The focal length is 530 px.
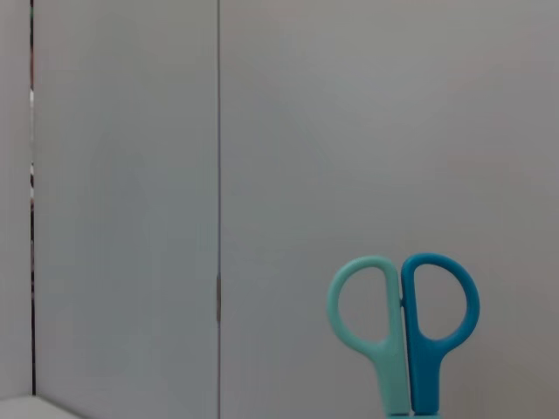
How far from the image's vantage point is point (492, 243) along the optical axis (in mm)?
362

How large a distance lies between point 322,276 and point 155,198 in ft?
0.787

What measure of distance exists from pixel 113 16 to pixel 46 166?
9.48 inches

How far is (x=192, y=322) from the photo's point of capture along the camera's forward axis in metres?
0.562

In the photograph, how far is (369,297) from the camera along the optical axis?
1.391 ft

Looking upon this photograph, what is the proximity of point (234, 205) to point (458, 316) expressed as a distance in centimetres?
23.7

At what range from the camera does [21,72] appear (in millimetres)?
772

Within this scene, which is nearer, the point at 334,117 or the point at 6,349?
the point at 334,117

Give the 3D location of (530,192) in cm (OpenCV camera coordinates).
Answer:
(15.9, -1.2, 34.6)

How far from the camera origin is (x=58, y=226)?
28.91 inches

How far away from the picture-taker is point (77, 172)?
27.55 inches

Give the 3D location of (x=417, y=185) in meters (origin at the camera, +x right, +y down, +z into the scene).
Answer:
(0.099, -0.019, 0.395)

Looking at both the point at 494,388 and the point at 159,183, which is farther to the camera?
the point at 159,183

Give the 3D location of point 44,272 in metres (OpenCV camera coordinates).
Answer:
(-0.345, 0.089, 0.763)

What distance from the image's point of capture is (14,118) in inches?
30.09

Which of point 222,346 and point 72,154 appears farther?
point 72,154

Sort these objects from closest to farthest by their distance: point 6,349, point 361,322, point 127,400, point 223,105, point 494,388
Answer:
point 494,388, point 361,322, point 223,105, point 127,400, point 6,349

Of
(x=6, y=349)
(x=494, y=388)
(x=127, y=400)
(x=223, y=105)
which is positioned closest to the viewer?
(x=494, y=388)

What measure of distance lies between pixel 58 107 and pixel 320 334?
502 mm

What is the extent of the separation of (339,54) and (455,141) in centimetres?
12.6

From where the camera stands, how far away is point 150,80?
0.599 meters

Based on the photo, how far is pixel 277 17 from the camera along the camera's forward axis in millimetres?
479

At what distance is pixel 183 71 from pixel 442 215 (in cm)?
32.3
